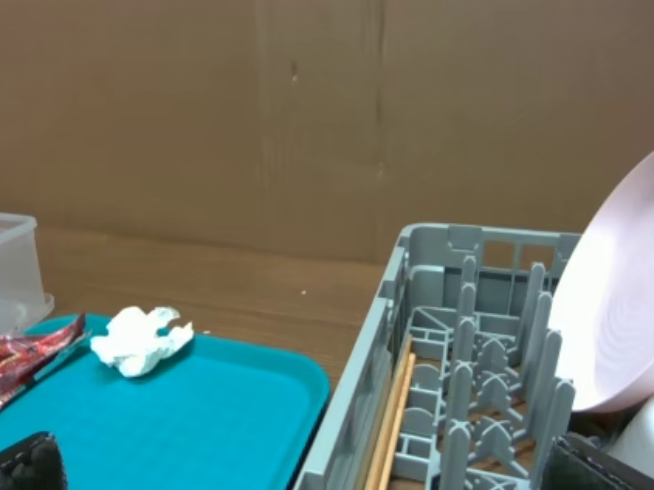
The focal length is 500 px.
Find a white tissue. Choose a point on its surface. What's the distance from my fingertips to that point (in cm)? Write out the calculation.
Where the fingertips would meet: at (299, 462), depth ≈ 9.5 cm
White tissue: at (130, 349), depth ≈ 41.8 cm
Ahead = object depth - fingertip depth = 41.8 - 9.5 = 32.3 cm
Right of the fingertips ≈ -14.1 cm
Down from the fingertips ≈ 2.5 cm
Straight-line distance = sqrt(ahead^2 + right^2 + down^2) = sqrt(32.3^2 + (-14.1)^2 + 2.5^2) = 35.3 cm
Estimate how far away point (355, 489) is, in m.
0.254
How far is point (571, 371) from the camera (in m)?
0.333
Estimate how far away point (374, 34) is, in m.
0.529
